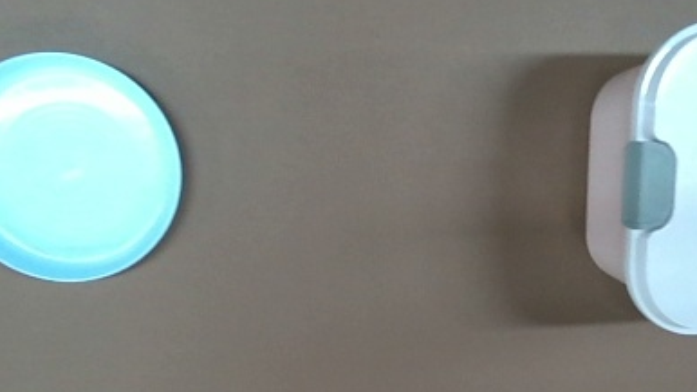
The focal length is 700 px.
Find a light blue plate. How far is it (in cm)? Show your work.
Location: (60, 165)
Opposite edges: (60, 53), (60, 280)
Size in pixels = 280 - 53 = 227 px
True size ≈ 18.5 cm
Distance from the camera = focal length * true size / size in pixels = 700 * 18.5 / 227 = 57.0 cm
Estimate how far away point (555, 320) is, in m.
0.692
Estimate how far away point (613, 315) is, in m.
0.702
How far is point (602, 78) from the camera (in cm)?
64.9
